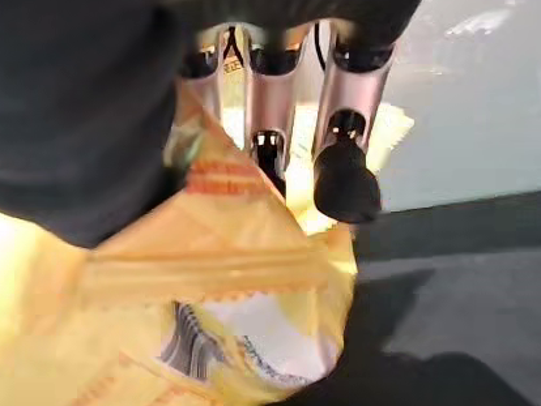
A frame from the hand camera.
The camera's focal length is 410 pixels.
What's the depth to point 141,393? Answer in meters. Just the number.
0.099
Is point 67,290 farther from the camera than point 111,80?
Yes
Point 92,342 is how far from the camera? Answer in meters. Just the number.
0.087
